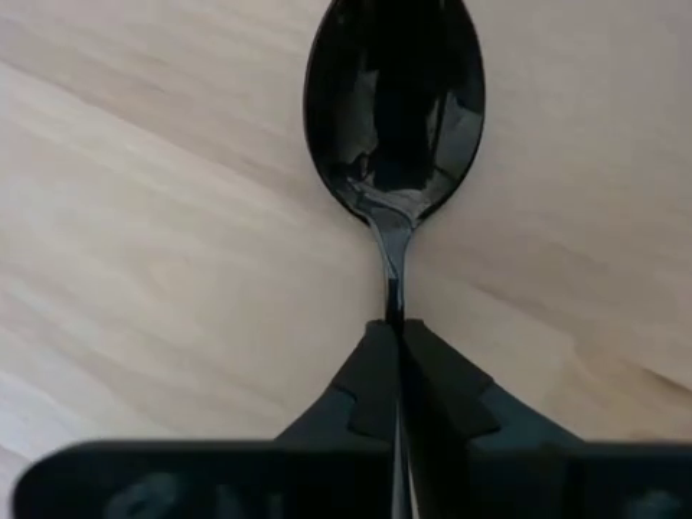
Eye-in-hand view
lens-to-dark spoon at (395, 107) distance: 10 centimetres
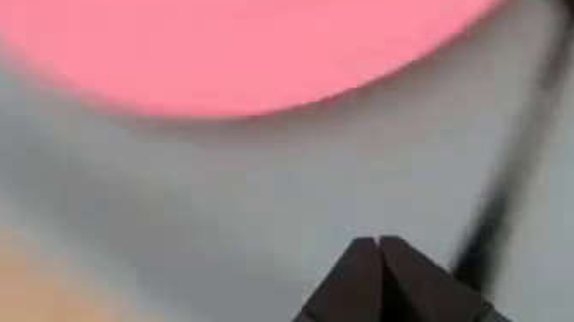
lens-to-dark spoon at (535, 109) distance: 17 centimetres
